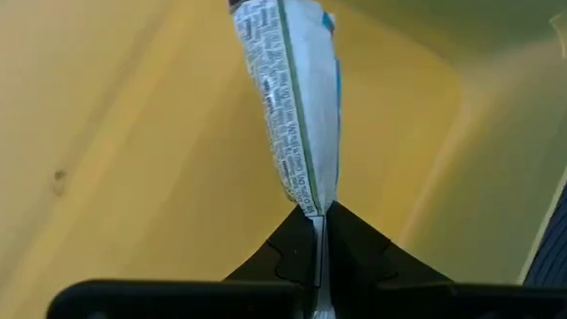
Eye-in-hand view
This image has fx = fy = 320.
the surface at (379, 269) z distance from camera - 0.062m.
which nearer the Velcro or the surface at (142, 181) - No Velcro in view.
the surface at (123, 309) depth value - 0.035m.
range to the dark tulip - No dark tulip visible.
